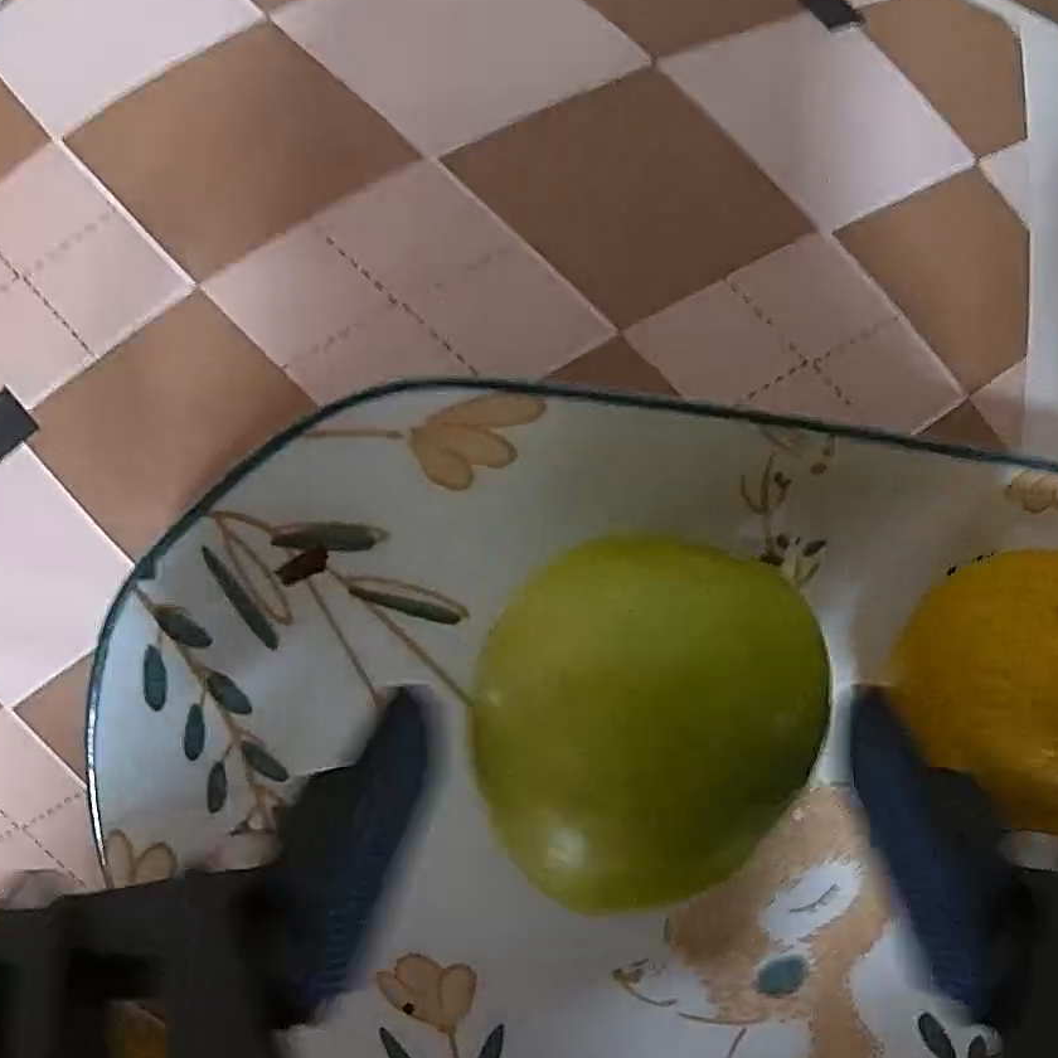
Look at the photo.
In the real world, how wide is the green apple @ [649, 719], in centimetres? 5.0 centimetres
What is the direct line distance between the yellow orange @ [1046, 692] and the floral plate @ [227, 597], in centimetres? 13.3 centimetres
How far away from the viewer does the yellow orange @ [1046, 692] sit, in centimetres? 10.9 centimetres
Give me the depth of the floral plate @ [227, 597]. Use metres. 0.113 metres
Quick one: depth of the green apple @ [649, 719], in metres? 0.094 metres
